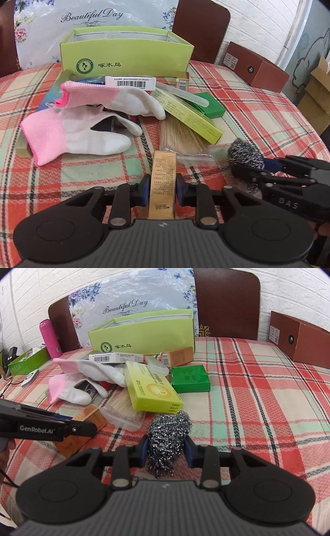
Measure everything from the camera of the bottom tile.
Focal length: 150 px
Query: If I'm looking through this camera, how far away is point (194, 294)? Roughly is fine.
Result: 38 cm.
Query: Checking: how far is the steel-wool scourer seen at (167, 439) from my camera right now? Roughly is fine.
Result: 13 cm.
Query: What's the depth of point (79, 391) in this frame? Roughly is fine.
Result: 24 cm.
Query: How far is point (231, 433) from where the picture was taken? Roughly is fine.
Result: 18 cm.
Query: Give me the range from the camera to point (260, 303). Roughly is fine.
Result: 34 cm.
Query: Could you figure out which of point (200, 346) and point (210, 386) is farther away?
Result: Point (200, 346).
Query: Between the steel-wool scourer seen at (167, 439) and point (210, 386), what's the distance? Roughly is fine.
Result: 15 cm.
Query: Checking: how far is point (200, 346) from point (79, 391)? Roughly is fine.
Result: 32 cm.
